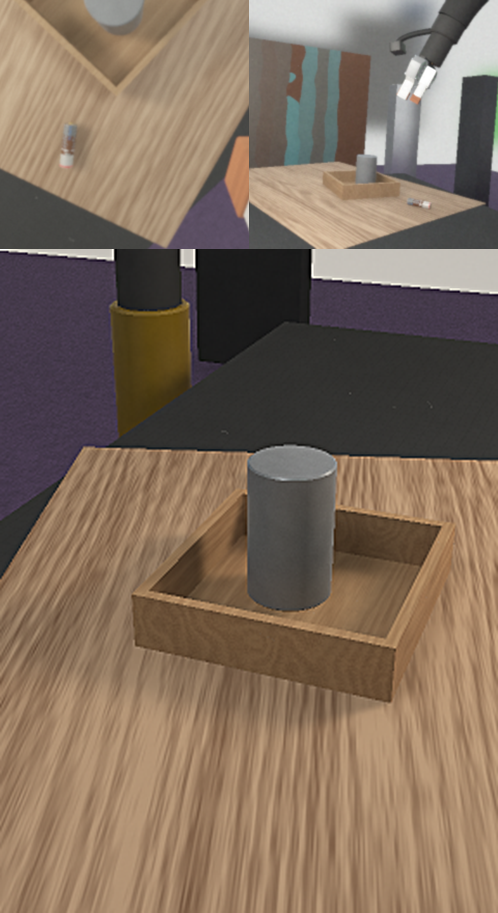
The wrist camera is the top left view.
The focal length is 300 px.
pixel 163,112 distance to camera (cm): 33.5
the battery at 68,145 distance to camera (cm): 33.2
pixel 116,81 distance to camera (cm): 32.7
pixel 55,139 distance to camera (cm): 34.6
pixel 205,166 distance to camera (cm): 34.5
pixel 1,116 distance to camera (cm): 34.3
